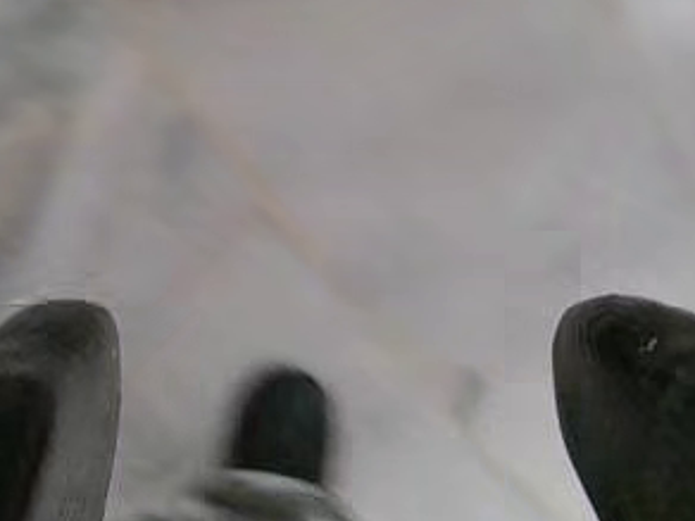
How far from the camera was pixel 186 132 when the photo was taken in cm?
65.7

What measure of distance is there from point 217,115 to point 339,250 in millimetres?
125

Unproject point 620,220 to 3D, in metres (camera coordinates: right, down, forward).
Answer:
(0.173, -0.025, 0.658)

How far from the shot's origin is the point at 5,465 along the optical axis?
0.204ft

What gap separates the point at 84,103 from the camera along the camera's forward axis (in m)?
0.666

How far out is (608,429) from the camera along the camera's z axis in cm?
9.4

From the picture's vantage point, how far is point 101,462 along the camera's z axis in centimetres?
9.2

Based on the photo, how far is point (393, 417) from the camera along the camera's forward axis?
2.108 feet

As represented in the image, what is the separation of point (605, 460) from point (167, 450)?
1.878ft

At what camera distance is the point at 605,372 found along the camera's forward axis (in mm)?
93

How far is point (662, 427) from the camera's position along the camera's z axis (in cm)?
8.2

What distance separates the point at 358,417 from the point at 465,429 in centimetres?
6.8

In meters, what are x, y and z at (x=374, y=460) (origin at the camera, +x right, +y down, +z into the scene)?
(0.016, 0.131, 0.640)

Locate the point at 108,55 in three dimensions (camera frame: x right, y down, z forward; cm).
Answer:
(-17.0, -14.5, 67.2)

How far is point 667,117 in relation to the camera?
0.669 metres

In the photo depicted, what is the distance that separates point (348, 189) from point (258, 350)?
0.124 m

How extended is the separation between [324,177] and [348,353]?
0.118m
